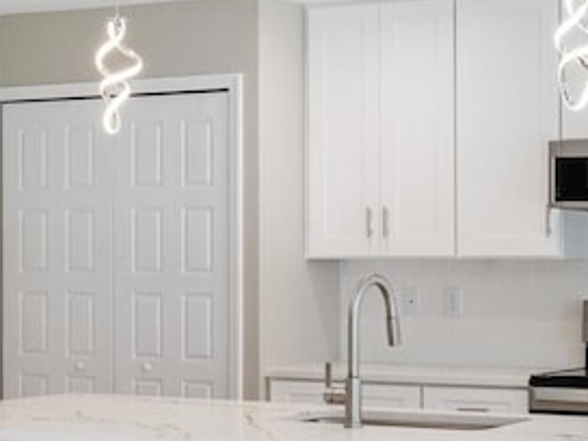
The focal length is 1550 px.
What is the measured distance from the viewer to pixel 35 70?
681 centimetres

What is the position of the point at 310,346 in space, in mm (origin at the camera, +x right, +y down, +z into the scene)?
(69, 539, 6605)

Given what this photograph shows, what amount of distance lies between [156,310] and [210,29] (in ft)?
3.89

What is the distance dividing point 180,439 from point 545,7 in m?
2.85

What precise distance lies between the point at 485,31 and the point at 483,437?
2728mm

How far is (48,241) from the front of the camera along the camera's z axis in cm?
683

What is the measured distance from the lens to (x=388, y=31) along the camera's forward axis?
6357mm

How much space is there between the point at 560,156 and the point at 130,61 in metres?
1.88

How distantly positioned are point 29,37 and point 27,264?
983mm

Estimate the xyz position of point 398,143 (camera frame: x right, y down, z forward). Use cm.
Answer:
(43, -31, 632)

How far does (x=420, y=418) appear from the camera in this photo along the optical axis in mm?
4441

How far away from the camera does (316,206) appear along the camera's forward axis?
256 inches

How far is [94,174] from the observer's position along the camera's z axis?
6.73 m

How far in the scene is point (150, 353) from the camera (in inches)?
258

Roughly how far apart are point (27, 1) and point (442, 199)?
6.24ft

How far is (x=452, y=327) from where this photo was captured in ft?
21.6

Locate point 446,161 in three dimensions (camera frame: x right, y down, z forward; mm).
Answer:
(613, -239, 6232)

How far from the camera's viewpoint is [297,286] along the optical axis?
6.53 metres
